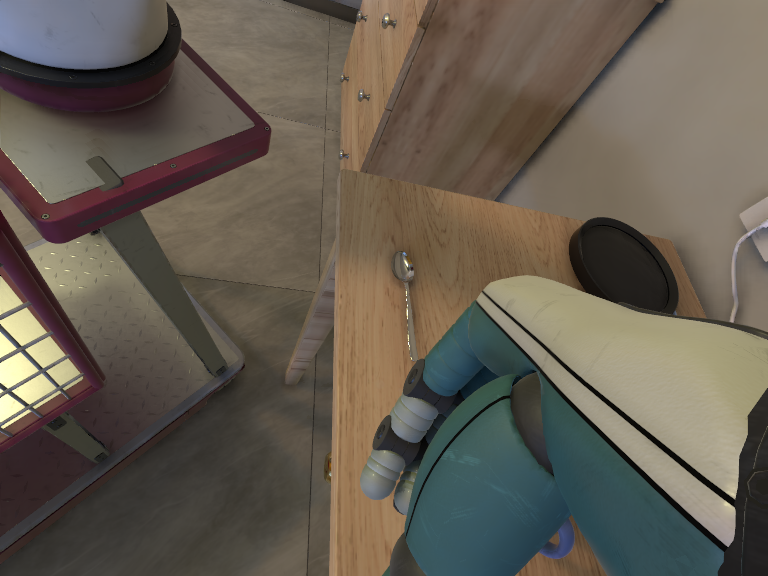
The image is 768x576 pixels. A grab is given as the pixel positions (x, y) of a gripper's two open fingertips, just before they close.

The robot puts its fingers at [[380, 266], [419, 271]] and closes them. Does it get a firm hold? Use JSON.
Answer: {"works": true}

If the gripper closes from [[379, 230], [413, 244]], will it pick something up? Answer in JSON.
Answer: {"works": false, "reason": "misses"}

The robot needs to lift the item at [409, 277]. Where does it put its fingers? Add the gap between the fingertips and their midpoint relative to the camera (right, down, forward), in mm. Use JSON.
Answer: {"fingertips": [[381, 266], [418, 271]], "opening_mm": 48, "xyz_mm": [20, -23, 527]}

